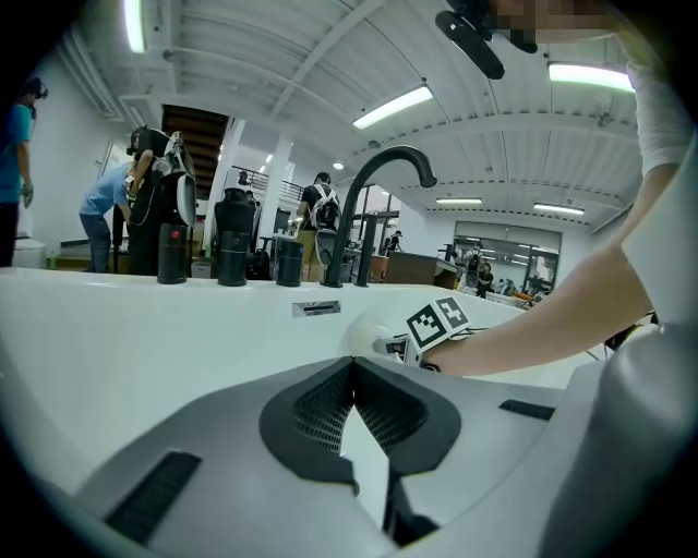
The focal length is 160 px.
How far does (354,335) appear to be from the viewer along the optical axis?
37.6cm

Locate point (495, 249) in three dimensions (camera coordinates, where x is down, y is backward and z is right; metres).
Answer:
(-0.910, -4.240, 4.614)

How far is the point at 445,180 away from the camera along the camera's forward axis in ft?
10.975

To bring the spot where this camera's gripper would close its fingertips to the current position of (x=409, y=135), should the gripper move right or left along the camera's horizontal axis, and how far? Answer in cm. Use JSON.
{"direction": "right", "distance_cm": 96.3}

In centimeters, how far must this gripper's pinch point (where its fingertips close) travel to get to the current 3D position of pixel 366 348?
26.3

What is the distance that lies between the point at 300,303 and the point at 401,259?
1.219 m

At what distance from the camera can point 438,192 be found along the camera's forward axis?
3967 millimetres

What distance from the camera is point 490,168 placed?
7.482ft

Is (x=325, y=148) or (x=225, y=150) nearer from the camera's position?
(x=225, y=150)

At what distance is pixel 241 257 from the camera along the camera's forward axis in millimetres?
228

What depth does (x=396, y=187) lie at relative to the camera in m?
4.171

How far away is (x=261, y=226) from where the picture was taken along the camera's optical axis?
7.529ft

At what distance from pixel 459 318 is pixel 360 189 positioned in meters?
0.312

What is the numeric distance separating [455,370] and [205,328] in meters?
0.379

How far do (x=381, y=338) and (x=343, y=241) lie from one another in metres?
0.233

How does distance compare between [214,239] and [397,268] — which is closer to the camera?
[397,268]

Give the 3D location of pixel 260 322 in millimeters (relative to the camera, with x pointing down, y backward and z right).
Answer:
(73, -244, -147)

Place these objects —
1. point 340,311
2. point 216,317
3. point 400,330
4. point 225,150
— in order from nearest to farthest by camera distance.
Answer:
point 216,317 → point 340,311 → point 400,330 → point 225,150

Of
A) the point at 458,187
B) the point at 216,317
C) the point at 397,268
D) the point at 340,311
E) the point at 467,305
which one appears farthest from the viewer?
the point at 458,187

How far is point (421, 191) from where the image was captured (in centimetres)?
419.8

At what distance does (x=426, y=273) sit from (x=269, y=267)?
2.195 m

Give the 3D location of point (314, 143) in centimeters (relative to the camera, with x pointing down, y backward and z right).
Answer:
(-250.4, -253.8, -67.6)

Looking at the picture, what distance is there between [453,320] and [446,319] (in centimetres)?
1.4

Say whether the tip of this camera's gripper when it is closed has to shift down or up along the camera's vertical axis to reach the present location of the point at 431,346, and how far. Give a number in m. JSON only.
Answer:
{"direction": "down", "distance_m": 0.051}

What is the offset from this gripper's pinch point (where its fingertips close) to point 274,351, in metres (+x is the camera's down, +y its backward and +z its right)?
(0.078, -0.153, -0.144)

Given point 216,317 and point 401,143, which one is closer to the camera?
point 216,317

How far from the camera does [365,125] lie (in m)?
1.821
